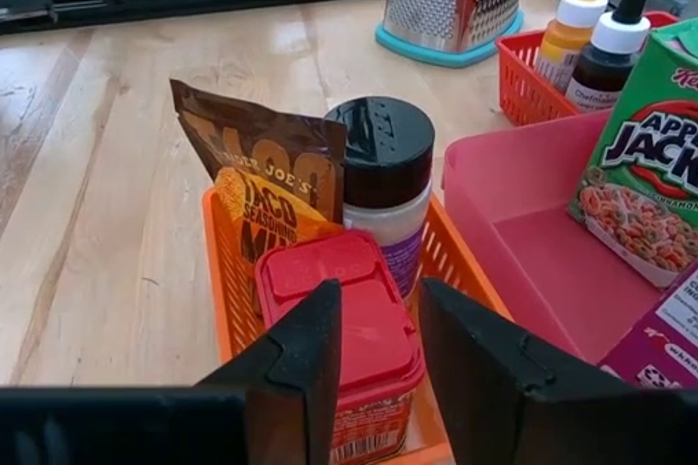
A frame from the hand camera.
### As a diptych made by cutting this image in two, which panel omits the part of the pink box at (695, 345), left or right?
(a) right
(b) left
b

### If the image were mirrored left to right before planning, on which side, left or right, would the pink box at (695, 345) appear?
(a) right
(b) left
b

